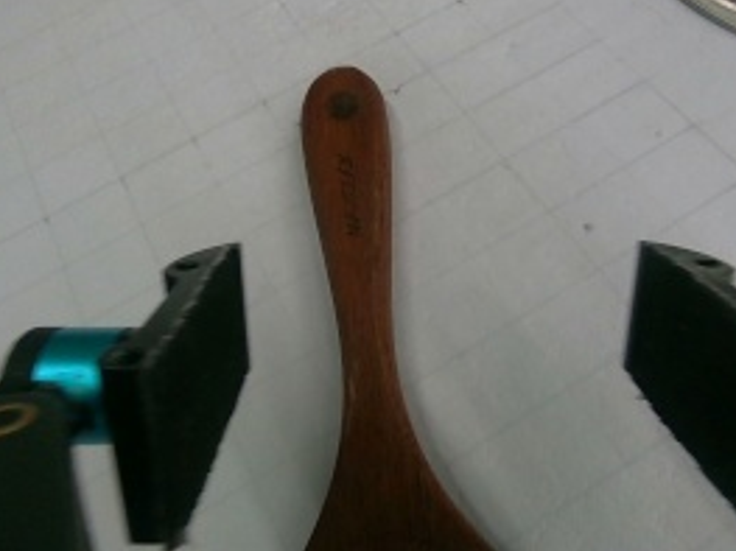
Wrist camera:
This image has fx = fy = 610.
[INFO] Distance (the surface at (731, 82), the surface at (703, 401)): 12.6 cm
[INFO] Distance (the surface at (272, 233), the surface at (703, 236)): 10.9 cm
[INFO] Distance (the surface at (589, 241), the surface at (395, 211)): 5.0 cm
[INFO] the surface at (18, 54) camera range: 21.1 cm
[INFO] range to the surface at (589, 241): 15.1 cm
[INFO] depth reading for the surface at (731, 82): 16.5 cm
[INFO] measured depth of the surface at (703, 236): 14.7 cm
